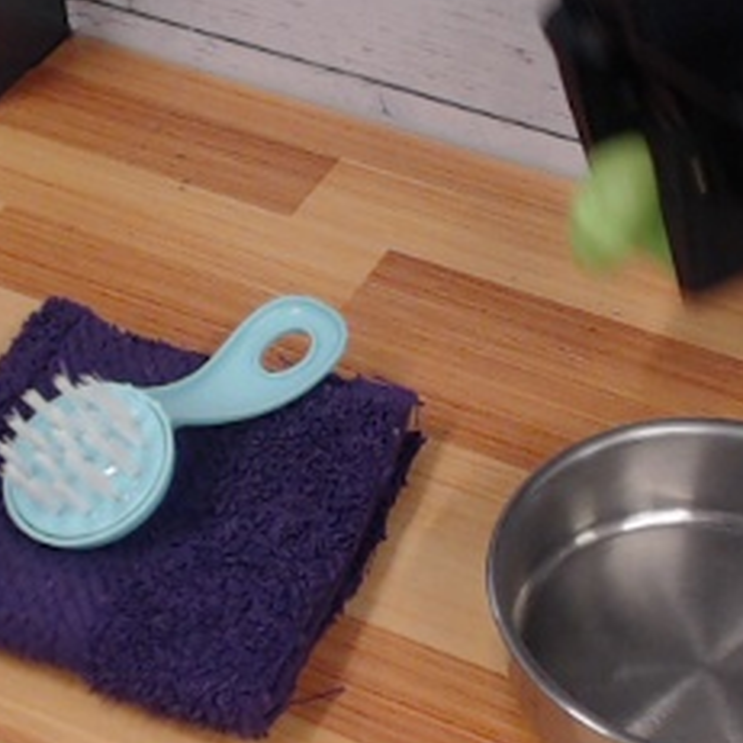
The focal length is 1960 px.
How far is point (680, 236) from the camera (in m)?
0.442
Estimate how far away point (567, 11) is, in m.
0.464
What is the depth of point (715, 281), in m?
0.446
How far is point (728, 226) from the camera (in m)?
0.444
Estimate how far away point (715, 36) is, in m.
0.412
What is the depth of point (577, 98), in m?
0.472
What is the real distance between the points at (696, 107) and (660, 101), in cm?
2.5
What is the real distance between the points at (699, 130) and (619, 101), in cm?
6.1
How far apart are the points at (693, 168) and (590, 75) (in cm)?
5.7
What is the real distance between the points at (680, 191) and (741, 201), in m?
0.022
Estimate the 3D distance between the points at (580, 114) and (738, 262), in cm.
5.8
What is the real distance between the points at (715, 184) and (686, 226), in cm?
1.3
